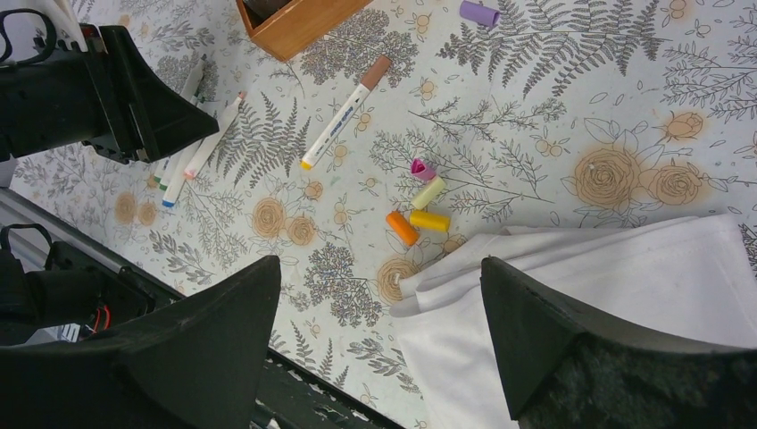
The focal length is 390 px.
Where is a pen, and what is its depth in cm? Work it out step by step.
Location: (371, 76)
Edges: (304, 168), (387, 57)
Size in the image = sqrt((387 - 304)^2 + (168 - 57)^2) = 139 px
Real size ≈ 12.3 cm
Distance = focal length * real size / size in the image = 390 * 12.3 / 139 = 34.5 cm
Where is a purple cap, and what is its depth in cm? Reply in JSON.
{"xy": [485, 18], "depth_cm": 30.8}
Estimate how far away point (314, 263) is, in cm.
35.4
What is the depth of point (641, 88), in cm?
26.4
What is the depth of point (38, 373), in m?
0.047
